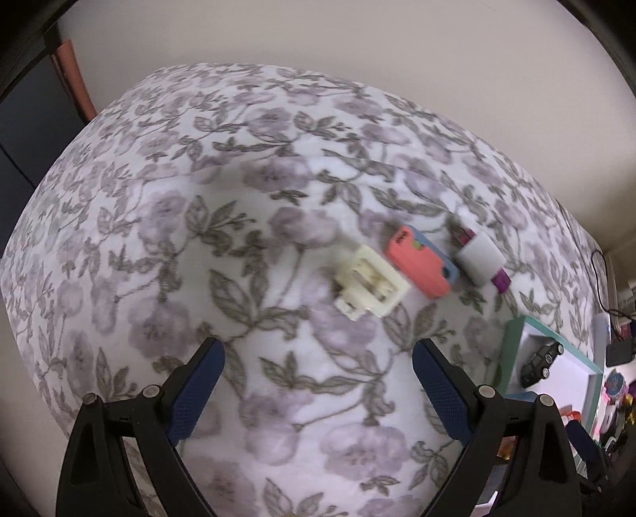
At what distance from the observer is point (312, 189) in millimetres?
239

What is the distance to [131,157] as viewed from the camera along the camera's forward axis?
0.252m

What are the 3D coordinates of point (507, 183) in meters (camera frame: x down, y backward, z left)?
(-0.142, -0.278, -0.299)

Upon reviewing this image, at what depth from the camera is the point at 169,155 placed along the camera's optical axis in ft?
0.830

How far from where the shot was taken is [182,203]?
0.737 feet

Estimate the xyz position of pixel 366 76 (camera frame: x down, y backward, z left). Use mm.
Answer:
(-352, -326, -88)

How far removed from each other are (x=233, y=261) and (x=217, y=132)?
0.198 metres

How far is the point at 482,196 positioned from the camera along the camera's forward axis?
259 millimetres

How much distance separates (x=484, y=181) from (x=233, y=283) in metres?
0.349

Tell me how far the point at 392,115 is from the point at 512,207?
0.743 ft

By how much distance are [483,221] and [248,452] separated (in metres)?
0.343

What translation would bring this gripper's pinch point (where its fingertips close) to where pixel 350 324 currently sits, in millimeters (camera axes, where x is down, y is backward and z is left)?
(7, -65, -27)

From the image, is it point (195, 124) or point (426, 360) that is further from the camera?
point (195, 124)

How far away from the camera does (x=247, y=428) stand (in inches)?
6.30

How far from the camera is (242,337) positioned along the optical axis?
0.609 feet

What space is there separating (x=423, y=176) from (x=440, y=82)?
0.754 feet

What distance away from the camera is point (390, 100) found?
1.049 ft

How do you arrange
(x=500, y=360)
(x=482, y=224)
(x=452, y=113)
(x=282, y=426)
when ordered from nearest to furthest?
(x=282, y=426) < (x=500, y=360) < (x=482, y=224) < (x=452, y=113)

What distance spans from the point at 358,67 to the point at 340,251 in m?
0.365

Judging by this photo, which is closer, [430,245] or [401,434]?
[401,434]

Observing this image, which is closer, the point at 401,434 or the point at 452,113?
the point at 401,434

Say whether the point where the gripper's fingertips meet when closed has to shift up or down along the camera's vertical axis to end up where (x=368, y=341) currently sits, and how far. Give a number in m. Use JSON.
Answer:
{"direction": "down", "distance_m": 0.021}

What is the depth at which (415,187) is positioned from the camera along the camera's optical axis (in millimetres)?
242

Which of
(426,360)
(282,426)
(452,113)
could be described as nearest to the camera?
(426,360)

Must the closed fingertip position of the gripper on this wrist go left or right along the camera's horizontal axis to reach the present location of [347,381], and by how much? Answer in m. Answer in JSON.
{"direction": "right", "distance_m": 0.024}

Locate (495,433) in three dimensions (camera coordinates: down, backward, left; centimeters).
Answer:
(4.6, -4.4, -5.1)

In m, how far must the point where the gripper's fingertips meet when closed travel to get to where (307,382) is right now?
0.069
